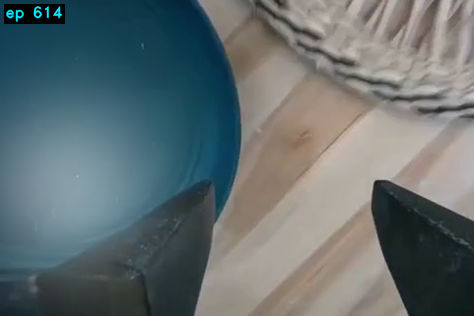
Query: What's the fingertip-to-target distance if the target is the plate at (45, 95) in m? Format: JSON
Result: {"result_m": 0.143}
